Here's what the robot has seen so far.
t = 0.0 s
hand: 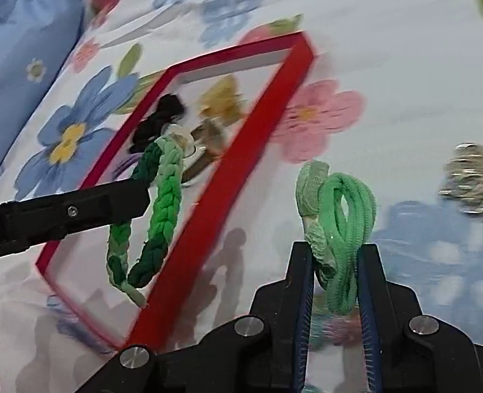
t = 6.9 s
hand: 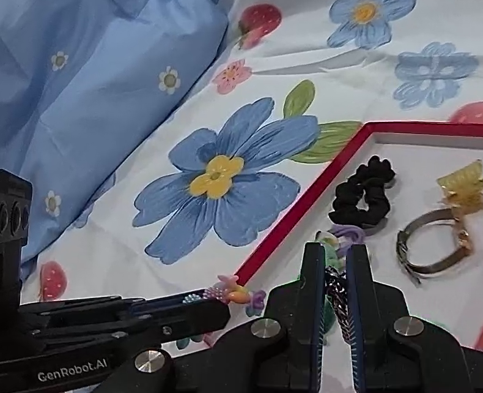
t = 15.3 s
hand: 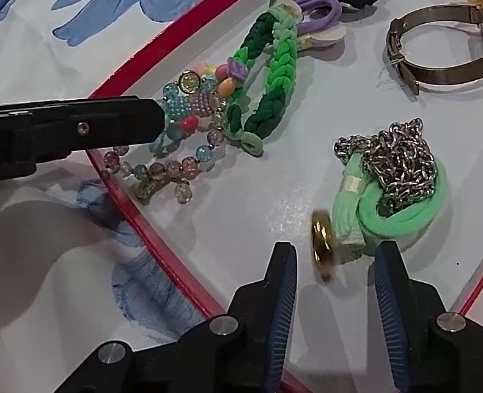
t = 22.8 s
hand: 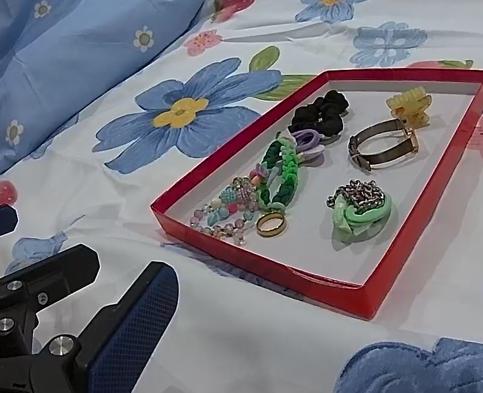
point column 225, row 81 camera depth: 0.544 m
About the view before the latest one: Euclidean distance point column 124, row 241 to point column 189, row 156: 0.052 m
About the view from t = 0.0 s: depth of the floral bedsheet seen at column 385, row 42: 0.266 m
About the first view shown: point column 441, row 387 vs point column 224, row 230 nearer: point column 441, row 387
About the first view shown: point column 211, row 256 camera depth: 0.250 m
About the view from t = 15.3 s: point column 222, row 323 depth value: 0.084 m
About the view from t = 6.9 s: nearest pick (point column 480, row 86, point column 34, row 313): point column 34, row 313
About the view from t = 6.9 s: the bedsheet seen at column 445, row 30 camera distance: 0.394 m
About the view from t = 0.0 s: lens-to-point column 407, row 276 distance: 0.171 m
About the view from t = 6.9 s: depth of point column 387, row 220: 0.311 m
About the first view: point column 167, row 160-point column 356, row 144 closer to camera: point column 167, row 160
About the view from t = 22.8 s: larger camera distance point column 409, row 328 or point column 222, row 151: point column 222, row 151
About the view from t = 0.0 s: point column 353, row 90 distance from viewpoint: 0.261 m
